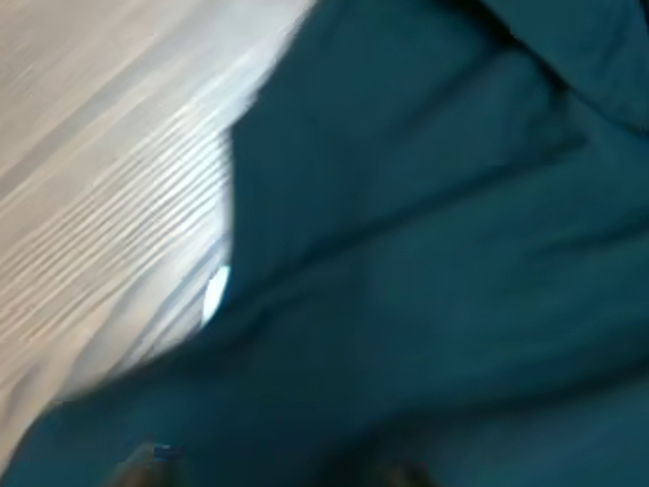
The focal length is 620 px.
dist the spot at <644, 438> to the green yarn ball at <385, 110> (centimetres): no green yarn ball in this image
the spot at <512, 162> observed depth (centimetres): 32.4
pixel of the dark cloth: <524, 238>
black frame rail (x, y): not in frame
